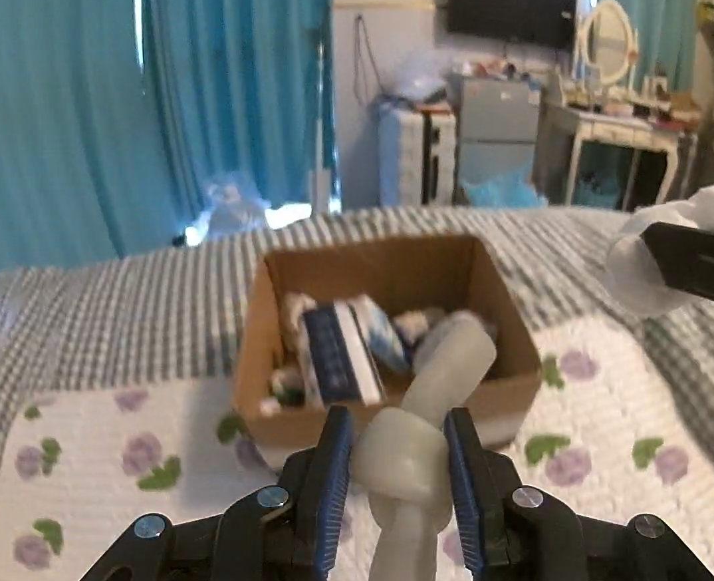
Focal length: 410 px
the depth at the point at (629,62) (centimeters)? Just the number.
172.2
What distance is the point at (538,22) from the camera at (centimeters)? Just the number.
166.2
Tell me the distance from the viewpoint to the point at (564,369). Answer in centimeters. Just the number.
39.3
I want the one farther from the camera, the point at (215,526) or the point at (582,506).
point at (582,506)
